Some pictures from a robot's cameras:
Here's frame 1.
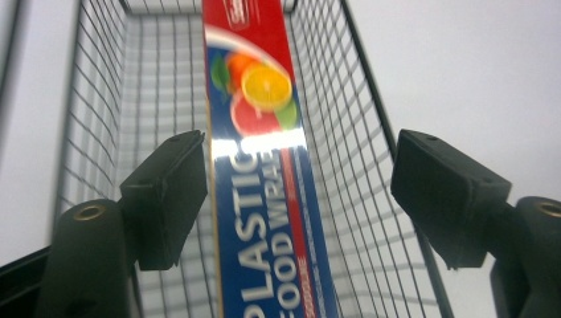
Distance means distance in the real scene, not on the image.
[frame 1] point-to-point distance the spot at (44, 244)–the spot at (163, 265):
15.2 cm
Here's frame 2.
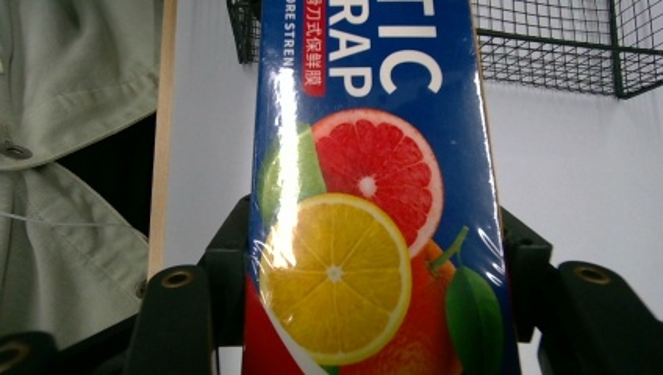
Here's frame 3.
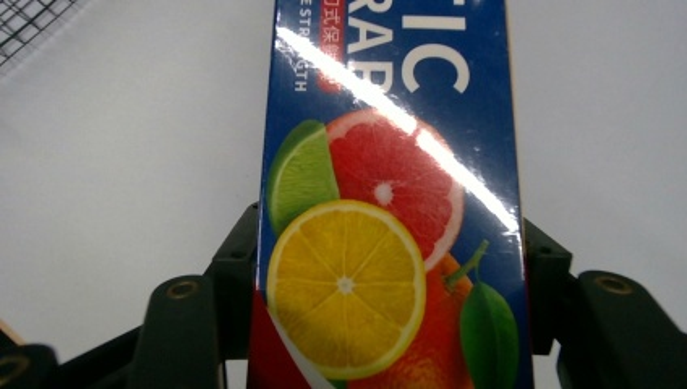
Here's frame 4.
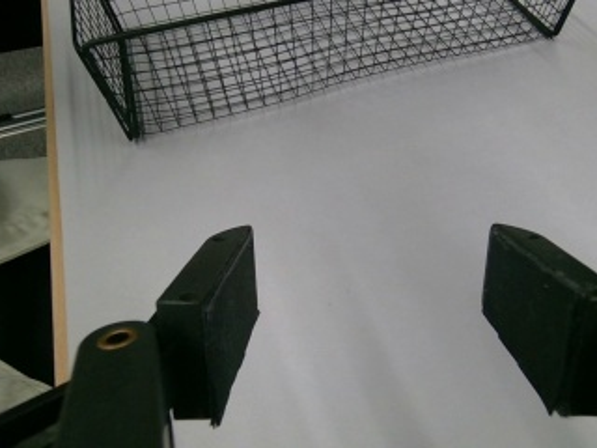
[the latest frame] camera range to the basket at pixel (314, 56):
34.9 cm
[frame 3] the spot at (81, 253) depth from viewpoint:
20.8 cm
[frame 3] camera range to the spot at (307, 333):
6.8 cm
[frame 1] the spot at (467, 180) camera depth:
7.1 cm
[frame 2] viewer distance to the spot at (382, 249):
7.0 cm
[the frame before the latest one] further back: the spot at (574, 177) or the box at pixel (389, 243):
the spot at (574, 177)
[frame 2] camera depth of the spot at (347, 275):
6.9 cm
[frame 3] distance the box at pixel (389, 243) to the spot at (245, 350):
3.7 cm
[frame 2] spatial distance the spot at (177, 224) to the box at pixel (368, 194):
22.4 cm
